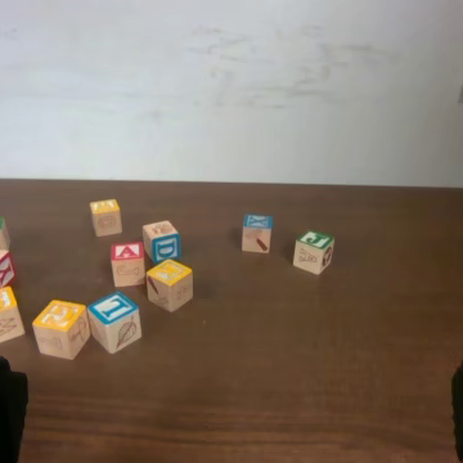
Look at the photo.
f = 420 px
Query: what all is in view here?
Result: Wooden letter blocks with coloured faces on a dark brown table, a pale wall behind, and black gripper parts at the edges.
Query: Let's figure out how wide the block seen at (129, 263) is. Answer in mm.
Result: 31
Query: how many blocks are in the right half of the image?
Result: two
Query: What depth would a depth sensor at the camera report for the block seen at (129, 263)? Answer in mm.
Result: 404
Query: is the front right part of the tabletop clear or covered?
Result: clear
